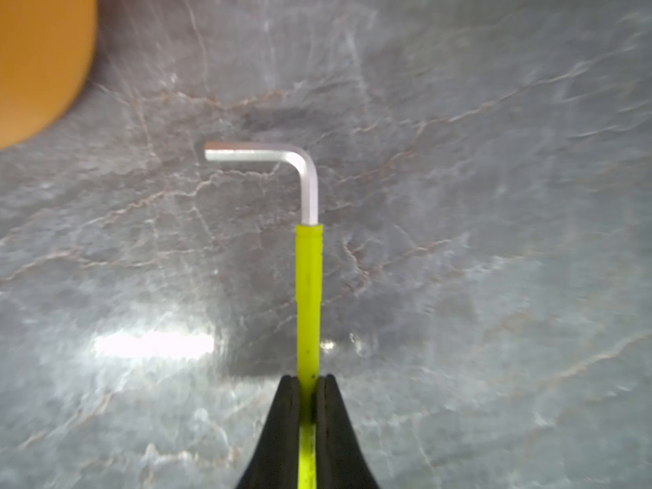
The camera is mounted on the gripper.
[request] Compare the depth of the green hex key seen at column 309, row 275 and the tabletop seen at column 503, row 212; which is closer to the camera?
[reply] green hex key
[request] Estimate how far the green hex key seen at column 309, row 275 lies from the tabletop seen at column 503, row 212 in the physical scene. [cm] Digits only.
[reply] 8.6
[request] I'd like to know which is nearer the camera: the point at column 541, row 235 or the point at column 405, row 22.
[reply] point at column 405, row 22
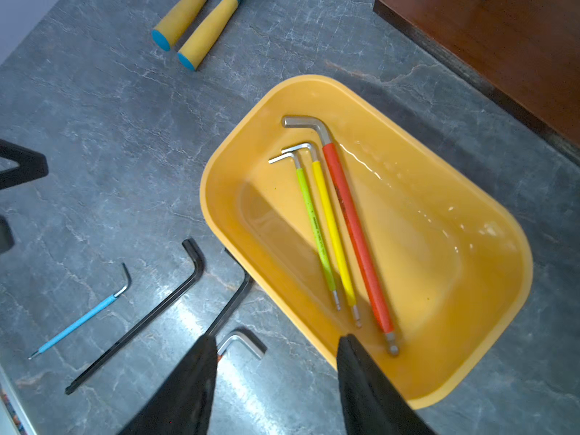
[request] Compare the depth of the yellow hex key seen at column 334, row 237 and the point at column 113, row 95; which is closer to the camera?
[reply] yellow hex key seen at column 334, row 237
[request] Estimate how far the storage box seen at column 451, row 232 lies from the point at column 202, row 74 in the physical scene. [cm] Digits only.
[reply] 32.4
[request] I'd like to know which is nearer the camera: the desk seen at column 113, row 150 or the red hex key seen at column 359, row 241.
[reply] red hex key
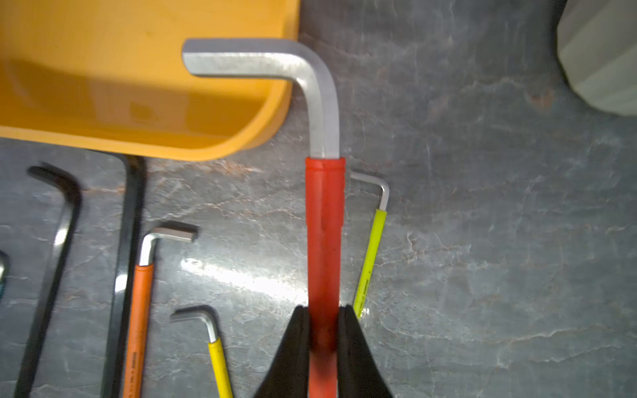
[request] Estimate how far the point at column 469, row 248 lies from the lime hex key seen at column 370, row 261 in the physical scene. [cm] Digits only.
[reply] 7.9
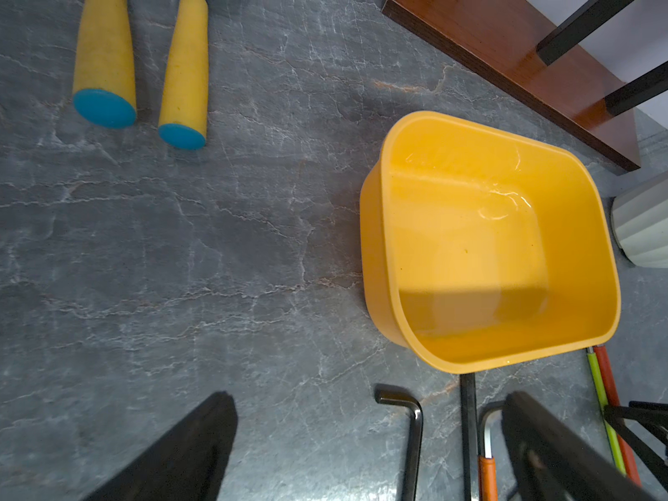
[request] Estimate how far the point at column 428, row 72 lies from the garden tool handles seen at column 103, row 65 in the physical scene. [cm] Digits only.
[reply] 27.0
